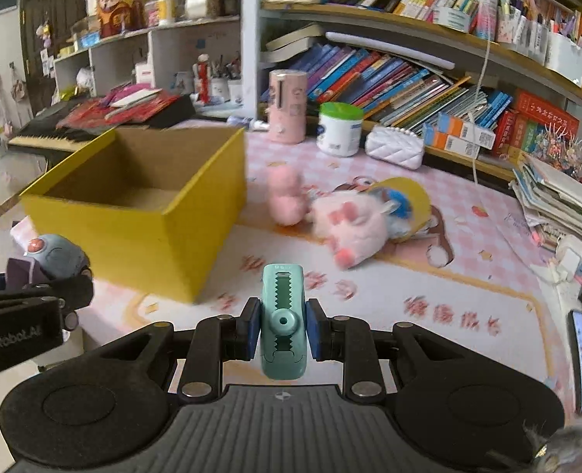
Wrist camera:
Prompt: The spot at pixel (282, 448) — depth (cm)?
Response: 4.1 cm

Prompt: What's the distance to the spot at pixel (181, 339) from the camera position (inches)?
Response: 3.3 in

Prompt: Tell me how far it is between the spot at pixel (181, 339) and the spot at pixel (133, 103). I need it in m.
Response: 0.880 m

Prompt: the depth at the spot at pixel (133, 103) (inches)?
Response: 28.0 in

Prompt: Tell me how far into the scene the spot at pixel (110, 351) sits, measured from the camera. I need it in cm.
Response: 6.4 cm

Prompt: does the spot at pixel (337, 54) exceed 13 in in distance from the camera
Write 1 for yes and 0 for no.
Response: 1

